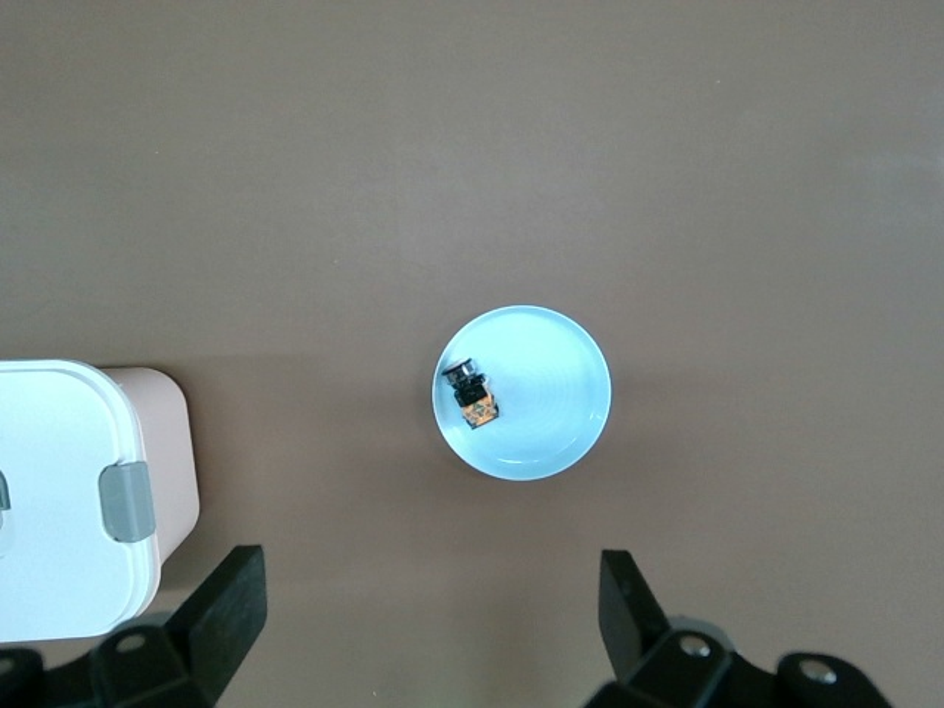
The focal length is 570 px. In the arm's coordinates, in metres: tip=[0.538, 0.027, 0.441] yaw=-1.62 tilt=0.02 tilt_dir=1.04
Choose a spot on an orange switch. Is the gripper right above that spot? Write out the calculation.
Orange switch: at (474, 397)
Going straight down, the gripper lands at: (469, 372)
Offset right in the picture ≈ 0.004 m
Offset up in the picture ≈ -0.026 m
Picture right, in the arm's axes = (cos(yaw), sin(yaw)) = (cos(-1.62), sin(-1.62)) = (-0.049, -0.999)
Picture up, in the arm's axes = (-sin(yaw), cos(yaw)) = (0.999, -0.049)
Move = offset right × picture right + offset up × picture up = 0.004 × (-0.049, -0.999) + (-0.026) × (0.999, -0.049) = (-0.026, -0.003) m
New position = tip + move = (0.538, 0.027) + (-0.026, -0.003) = (0.512, 0.024) m
Length of the move = √((-0.026)² + (-0.003)²) = 0.026 m
Lined up (within 0.02 m)? 0.026 ≥ 0.02, so no
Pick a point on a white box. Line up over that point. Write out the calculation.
White box: at (59, 487)
Going straight down, the gripper lands at: (469, 372)
Offset right in the picture ≈ -0.331 m
Offset up in the picture ≈ -0.073 m
Picture right, in the arm's axes = (cos(yaw), sin(yaw)) = (cos(-1.62), sin(-1.62)) = (-0.049, -0.999)
Picture up, in the arm's axes = (-sin(yaw), cos(yaw)) = (0.999, -0.049)
Move = offset right × picture right + offset up × picture up = -0.331 × (-0.049, -0.999) + (-0.073) × (0.999, -0.049) = (-0.057, 0.334) m
New position = tip + move = (0.538, 0.027) + (-0.057, 0.334) = (0.481, 0.361) m
Length of the move = √((-0.057)² + 0.334²) = 0.339 m
Already lined up (within 0.02 m)? 0.339 ≥ 0.02, so no
